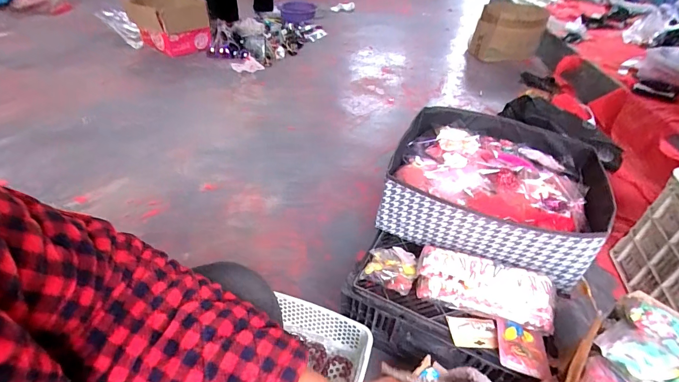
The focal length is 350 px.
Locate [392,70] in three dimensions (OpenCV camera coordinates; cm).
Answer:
(29.3, -66.5, 195.8)

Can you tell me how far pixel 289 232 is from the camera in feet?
3.544

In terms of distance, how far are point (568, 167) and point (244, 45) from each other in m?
2.082

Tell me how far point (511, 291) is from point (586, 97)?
5.313 ft

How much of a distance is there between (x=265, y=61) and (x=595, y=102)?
1.714 metres

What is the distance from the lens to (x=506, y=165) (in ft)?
2.393

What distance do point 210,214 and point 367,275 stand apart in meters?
0.631

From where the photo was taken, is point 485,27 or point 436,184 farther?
point 485,27

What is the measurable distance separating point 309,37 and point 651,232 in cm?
220.4

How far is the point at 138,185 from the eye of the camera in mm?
1314

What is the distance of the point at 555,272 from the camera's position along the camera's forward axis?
66.2 centimetres

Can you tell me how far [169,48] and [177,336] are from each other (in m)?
2.467

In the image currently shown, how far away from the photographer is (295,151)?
1.404 metres

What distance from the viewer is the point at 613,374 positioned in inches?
18.93

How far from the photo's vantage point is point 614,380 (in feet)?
1.539

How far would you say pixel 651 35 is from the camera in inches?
76.54

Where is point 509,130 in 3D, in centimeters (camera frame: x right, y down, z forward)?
(42.4, -15.0, 88.2)

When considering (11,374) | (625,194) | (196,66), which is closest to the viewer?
(11,374)

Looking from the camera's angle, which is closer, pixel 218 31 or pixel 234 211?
pixel 234 211

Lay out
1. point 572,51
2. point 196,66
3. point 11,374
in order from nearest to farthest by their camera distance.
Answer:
point 11,374 < point 572,51 < point 196,66

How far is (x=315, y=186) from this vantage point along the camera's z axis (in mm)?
1266

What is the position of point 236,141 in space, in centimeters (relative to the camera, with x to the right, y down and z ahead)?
(-42.1, -20.1, 144.8)

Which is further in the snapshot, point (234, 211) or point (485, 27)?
point (485, 27)
